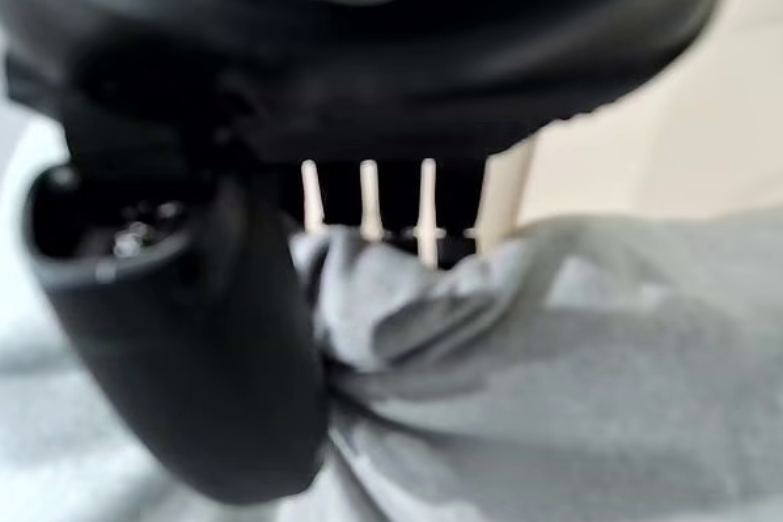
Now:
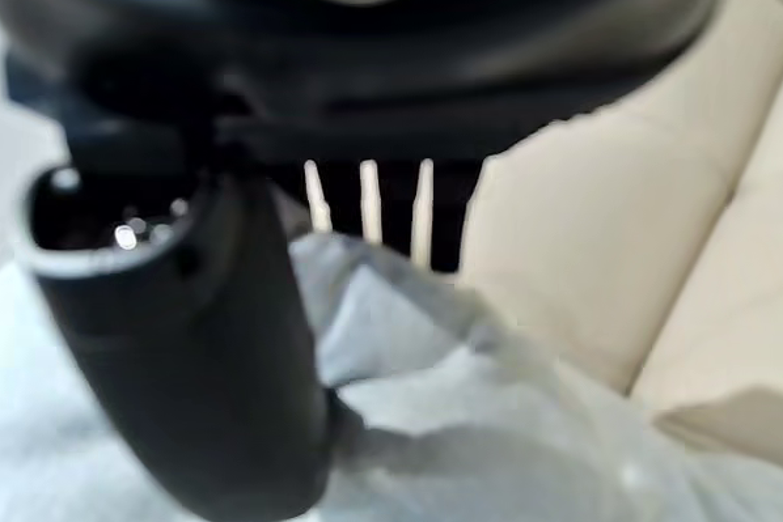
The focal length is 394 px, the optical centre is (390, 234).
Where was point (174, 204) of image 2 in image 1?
on the gripper
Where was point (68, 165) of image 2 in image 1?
on the gripper
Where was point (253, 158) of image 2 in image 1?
on the gripper
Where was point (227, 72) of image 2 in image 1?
on the gripper
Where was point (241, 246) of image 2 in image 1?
on the gripper
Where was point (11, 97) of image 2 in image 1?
on the gripper
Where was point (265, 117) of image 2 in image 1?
on the gripper
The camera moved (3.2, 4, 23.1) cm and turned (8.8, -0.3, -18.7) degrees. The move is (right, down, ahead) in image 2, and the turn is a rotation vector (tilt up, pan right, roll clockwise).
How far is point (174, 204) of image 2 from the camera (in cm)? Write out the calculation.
Match in image 1: it moves with the camera, so can't triangulate
Depth by eye ≈ 6.0 cm
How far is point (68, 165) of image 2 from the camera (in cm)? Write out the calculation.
Match in image 1: it moves with the camera, so can't triangulate
Depth by eye ≈ 5.7 cm
